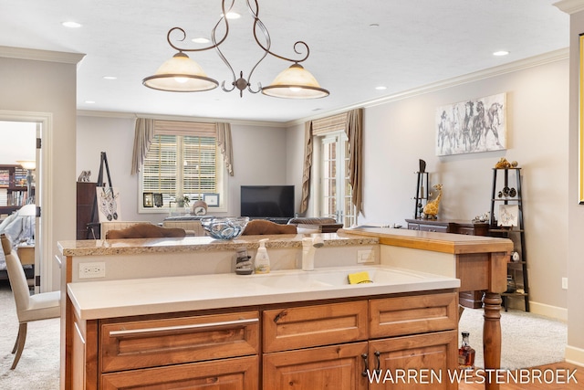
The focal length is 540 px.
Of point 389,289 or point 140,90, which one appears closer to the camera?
point 389,289

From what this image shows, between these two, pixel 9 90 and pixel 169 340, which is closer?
pixel 169 340

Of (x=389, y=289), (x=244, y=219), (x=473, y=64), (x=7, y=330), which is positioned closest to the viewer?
(x=389, y=289)

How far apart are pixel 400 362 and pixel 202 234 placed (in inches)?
178

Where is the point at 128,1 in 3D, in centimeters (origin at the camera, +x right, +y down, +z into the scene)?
(-121, -143, 399)

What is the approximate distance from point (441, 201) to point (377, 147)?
1580 mm

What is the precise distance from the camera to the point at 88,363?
184 centimetres

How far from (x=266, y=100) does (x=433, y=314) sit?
6.09 metres

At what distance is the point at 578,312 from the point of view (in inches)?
155

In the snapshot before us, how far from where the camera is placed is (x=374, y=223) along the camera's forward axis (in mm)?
8047

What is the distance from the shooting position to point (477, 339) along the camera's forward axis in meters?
4.62

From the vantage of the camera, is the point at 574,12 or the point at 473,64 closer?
the point at 574,12

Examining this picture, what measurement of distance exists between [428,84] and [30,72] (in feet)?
15.0

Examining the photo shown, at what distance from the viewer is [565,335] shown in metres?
4.75

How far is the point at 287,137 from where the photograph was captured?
35.8 feet

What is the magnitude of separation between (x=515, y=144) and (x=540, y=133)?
0.32 m

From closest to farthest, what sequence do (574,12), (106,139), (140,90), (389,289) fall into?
1. (389,289)
2. (574,12)
3. (140,90)
4. (106,139)

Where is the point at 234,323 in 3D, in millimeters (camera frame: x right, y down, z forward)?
(-219, 487, 2045)

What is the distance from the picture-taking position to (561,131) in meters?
5.27

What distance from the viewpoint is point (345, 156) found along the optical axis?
9023 mm

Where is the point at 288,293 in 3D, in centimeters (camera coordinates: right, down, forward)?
(-1, 39, 214)

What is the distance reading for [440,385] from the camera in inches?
97.0

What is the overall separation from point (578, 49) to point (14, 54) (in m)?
5.03
